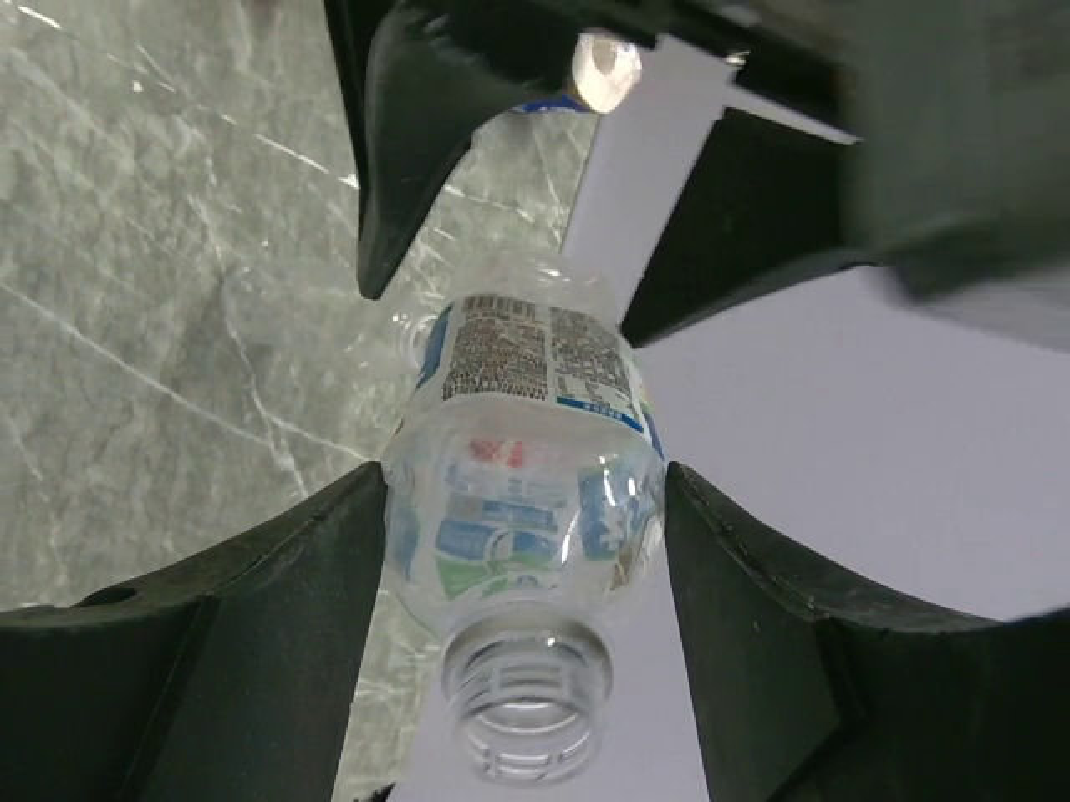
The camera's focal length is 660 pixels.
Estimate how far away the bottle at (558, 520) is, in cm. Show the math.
True span ≈ 5.8 cm
Edge pixels: (387, 520), (661, 520)
Apparent span = 661 − 387 = 274 px
Distance from the camera = focal length × true span ÷ apparent span = 660 × 5.8 ÷ 274 = 14.0 cm
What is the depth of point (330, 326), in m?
0.541
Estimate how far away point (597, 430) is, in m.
0.140
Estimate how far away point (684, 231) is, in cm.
20.3
